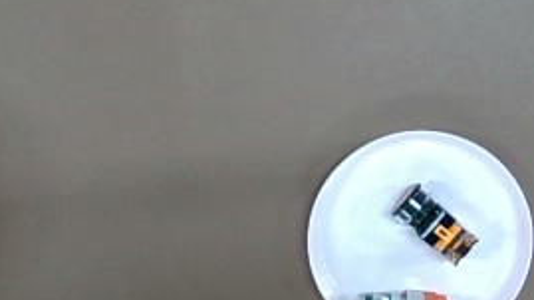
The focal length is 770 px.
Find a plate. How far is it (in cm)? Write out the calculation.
Position in the image: (364, 251)
Edge pixels: (308, 240), (533, 240)
Span in pixels = 533 - 308 = 225 px
Real span ≈ 18.5 cm
Distance = focal length · real span / span in pixels = 770 · 18.5 / 225 = 63.3 cm
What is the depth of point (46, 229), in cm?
67.0
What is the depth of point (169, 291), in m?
0.673
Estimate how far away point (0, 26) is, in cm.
64.1
